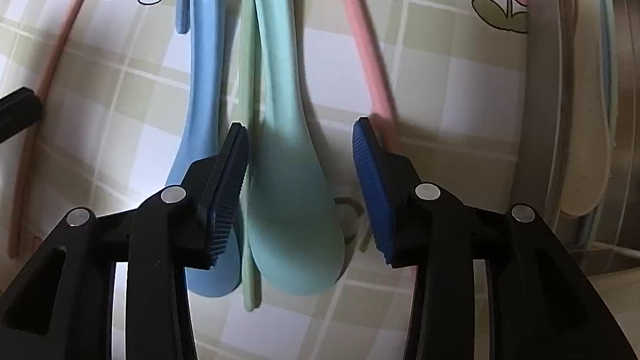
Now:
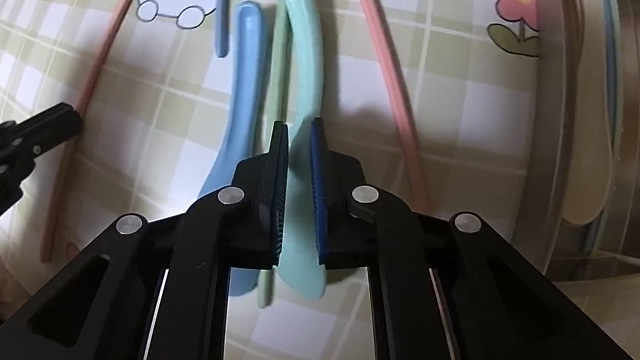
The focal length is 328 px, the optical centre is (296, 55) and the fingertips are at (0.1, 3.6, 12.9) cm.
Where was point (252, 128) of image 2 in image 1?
[215, 110]
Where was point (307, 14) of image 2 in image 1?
out of view
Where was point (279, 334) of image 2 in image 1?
[251, 335]
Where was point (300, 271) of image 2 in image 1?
[276, 269]
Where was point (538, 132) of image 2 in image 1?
[529, 116]
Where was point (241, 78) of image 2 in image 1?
[200, 55]
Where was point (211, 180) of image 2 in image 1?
[175, 169]
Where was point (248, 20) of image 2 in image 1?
out of view
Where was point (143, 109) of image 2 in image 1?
[102, 91]
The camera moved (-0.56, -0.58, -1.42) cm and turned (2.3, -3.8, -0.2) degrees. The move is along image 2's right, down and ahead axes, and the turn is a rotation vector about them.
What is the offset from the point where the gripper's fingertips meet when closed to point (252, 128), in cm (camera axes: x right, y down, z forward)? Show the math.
Match in image 1: (215, 110)
Lens distortion: too large to triangulate
Estimated depth ~ 15.4 cm
Right of the camera = (x - centre x) * depth / focal length = (252 - 296) * 15.4 / 328 = -2.1 cm
Down from the camera = (y - centre y) * depth / focal length = (128 - 55) * 15.4 / 328 = 3.4 cm
From the fingertips = (right, down, depth) - fingertips = (-2.1, 3.4, 15.4) - (0.1, 3.6, 12.9) = (-2.2, -0.2, 2.5) cm
If I closed now, would that point be between the fingertips? no
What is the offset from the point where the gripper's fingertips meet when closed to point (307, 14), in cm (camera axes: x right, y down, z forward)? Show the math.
Match in image 1: out of view, so can't triangulate
Estimated depth ~ 16.0 cm
Right of the camera = (x - centre x) * depth / focal length = (307 - 296) * 16.0 / 328 = 0.5 cm
Down from the camera = (y - centre y) * depth / focal length = (14 - 55) * 16.0 / 328 = -2.0 cm
From the fingertips = (right, down, depth) - fingertips = (0.5, -2.0, 16.0) - (0.1, 3.6, 12.9) = (0.4, -5.6, 3.1) cm
If I closed now, would that point be between the fingertips? no
